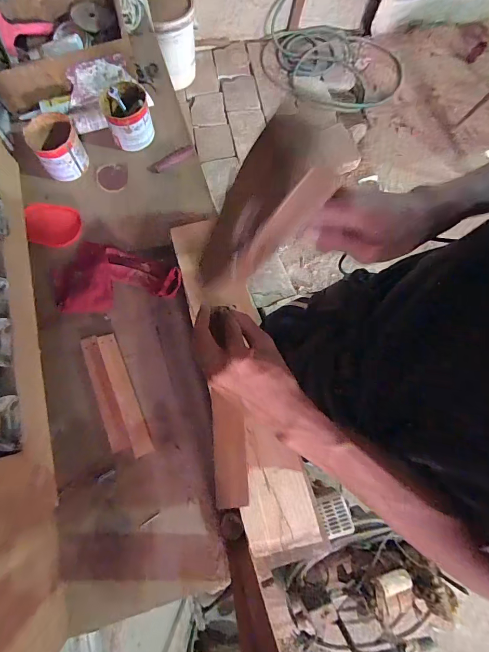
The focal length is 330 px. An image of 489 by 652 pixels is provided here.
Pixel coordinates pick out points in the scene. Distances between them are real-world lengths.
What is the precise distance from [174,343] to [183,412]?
0.442 feet

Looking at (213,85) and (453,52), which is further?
(453,52)

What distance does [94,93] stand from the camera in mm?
704

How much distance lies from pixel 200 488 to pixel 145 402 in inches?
7.13

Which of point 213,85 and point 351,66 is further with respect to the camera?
point 351,66

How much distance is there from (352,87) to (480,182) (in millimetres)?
2071

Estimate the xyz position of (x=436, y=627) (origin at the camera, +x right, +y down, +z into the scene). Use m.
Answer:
(0.645, 1.035, 1.386)

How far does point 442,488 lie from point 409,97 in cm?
231.5

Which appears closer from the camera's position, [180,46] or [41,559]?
[41,559]

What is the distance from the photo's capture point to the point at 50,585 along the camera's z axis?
0.536 m

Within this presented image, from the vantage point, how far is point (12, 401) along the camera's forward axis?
1.288 ft

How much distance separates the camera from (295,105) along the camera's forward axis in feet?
5.827

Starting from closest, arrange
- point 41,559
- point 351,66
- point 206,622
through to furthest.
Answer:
point 41,559, point 206,622, point 351,66

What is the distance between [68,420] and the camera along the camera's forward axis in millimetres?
581

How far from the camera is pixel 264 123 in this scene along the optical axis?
1.755 meters

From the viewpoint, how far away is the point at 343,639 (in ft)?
3.555

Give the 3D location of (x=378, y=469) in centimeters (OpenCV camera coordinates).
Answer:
(12.2, 13.3, 35.4)

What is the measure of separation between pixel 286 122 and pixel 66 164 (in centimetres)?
148.7

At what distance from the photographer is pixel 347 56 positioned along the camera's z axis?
1966 millimetres

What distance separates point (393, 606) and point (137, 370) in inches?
39.23

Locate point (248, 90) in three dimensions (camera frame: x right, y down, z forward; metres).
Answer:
(0.011, -1.341, 1.753)

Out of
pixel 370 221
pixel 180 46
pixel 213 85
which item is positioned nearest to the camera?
pixel 370 221

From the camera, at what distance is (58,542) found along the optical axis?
0.566 m
